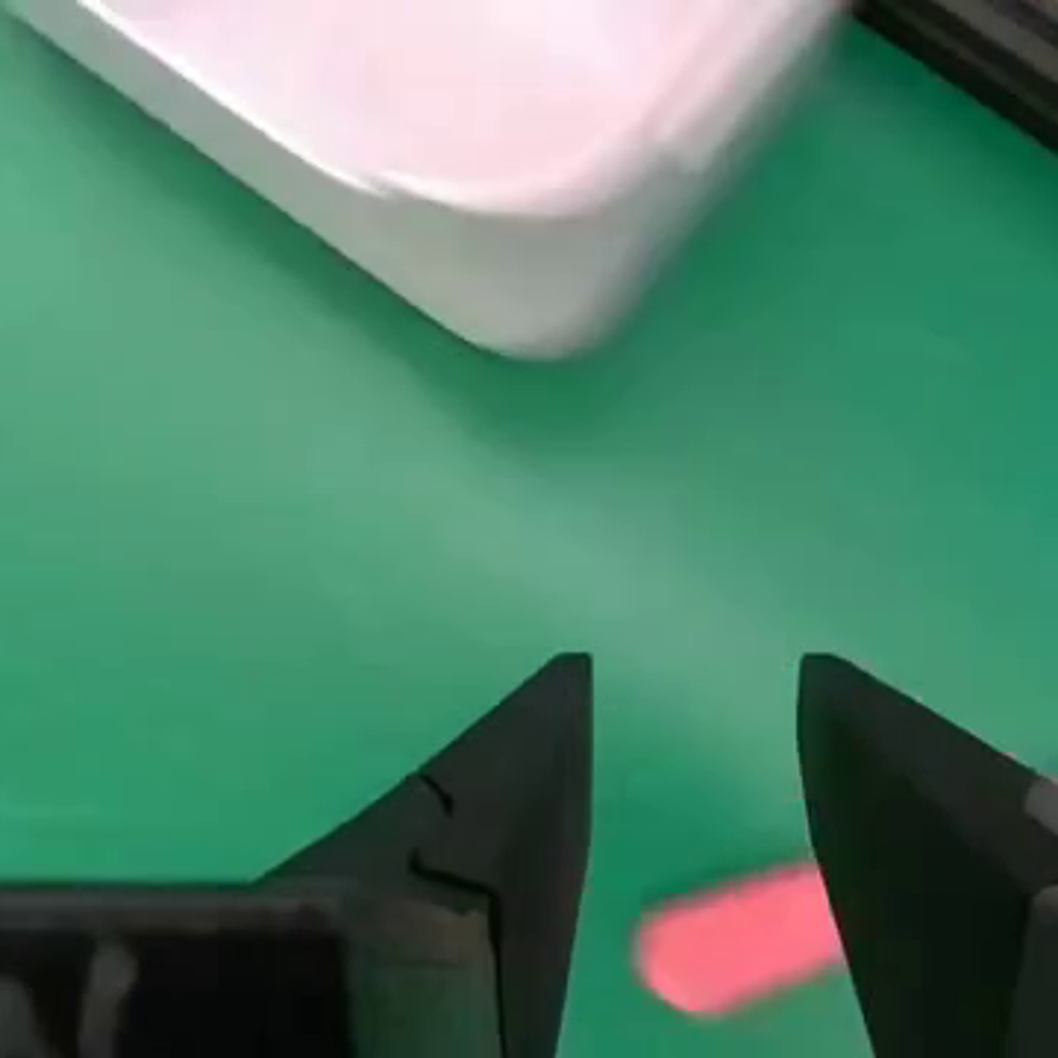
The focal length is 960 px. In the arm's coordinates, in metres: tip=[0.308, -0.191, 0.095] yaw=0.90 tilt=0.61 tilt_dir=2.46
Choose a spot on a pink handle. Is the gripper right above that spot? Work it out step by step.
Pink handle: pixel (727, 941)
Spot straight below the gripper: (658, 736)
Gap right in the picture: about 0.013 m
Gap up in the picture: about -0.041 m
Picture right, in the arm's axes = (cos(yaw), sin(yaw)) = (cos(0.90), sin(0.90)) = (0.622, 0.783)
Picture up, in the arm's axes = (-sin(yaw), cos(yaw)) = (-0.783, 0.622)
Move = gap right * picture right + gap up * picture up = 0.013 * (0.622, 0.783) + (-0.041) * (-0.783, 0.622) = (0.040, -0.015) m
Target = tip + move = (0.308, -0.191) + (0.040, -0.015) = (0.348, -0.206) m
Distance to move = sqrt(0.040^2 + (-0.015)^2) = 0.043 m
Lined up (within 0.02 m)? 0.043 >= 0.02, so no
